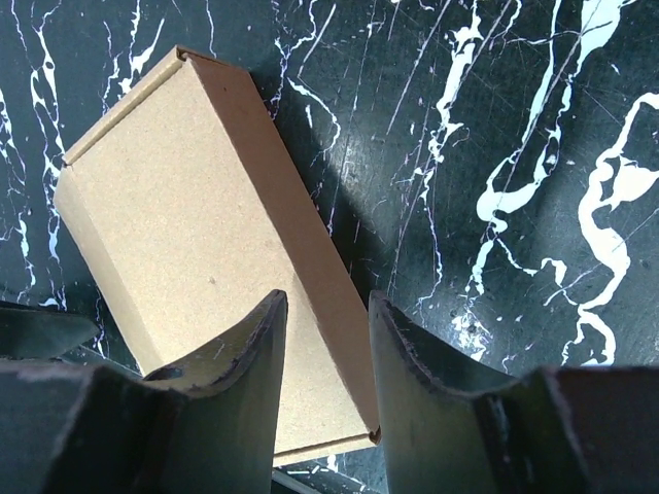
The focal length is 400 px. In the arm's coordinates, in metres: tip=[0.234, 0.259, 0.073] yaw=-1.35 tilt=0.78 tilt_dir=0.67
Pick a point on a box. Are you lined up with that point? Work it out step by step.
Box: pixel (186, 208)
Where the gripper would land if lowered vertically: (379, 268)
Error right in the picture ≈ -0.073 m
Error up in the picture ≈ 0.033 m
Picture right, in the arm's axes = (cos(yaw), sin(yaw)) = (cos(-1.35), sin(-1.35)) = (0.219, -0.976)
Picture up, in the arm's axes = (-sin(yaw), cos(yaw)) = (0.976, 0.219)
Move = error right × picture right + error up × picture up = -0.073 × (0.219, -0.976) + 0.033 × (0.976, 0.219) = (0.016, 0.078) m
New position = tip + move = (0.234, 0.259) + (0.016, 0.078) = (0.250, 0.337) m
Length of the move = √(0.016² + 0.078²) = 0.080 m
Lined up (within 0.02 m)? 0.080 ≥ 0.02, so no
